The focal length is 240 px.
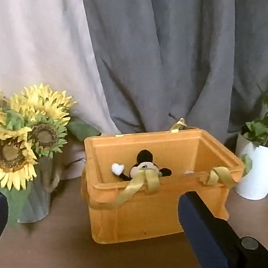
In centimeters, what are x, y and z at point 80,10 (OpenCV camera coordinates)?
(-11.7, -29.1, 51.0)

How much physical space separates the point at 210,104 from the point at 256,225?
0.302 meters

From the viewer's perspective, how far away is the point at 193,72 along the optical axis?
1.899 ft

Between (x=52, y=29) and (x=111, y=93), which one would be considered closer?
(x=52, y=29)

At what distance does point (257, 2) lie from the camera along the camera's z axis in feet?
1.581

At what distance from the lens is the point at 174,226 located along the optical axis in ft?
1.493

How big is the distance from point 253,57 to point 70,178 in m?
0.573

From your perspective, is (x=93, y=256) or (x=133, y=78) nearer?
(x=93, y=256)

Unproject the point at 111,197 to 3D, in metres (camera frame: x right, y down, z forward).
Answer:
(-0.034, 0.100, 0.372)

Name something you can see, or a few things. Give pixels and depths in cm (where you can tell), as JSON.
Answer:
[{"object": "plush mouse", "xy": [145, 166]}, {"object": "orange crate", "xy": [159, 212], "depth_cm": 42.5}]

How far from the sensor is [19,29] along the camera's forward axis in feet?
1.456

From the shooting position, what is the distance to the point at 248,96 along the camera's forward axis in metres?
0.621

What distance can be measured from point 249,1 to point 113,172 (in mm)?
533

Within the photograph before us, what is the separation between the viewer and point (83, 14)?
0.518 metres

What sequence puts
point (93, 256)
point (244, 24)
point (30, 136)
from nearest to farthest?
point (30, 136), point (93, 256), point (244, 24)

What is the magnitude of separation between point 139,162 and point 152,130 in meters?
0.099

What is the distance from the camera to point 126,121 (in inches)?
25.53

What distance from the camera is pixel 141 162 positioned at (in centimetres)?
54.2
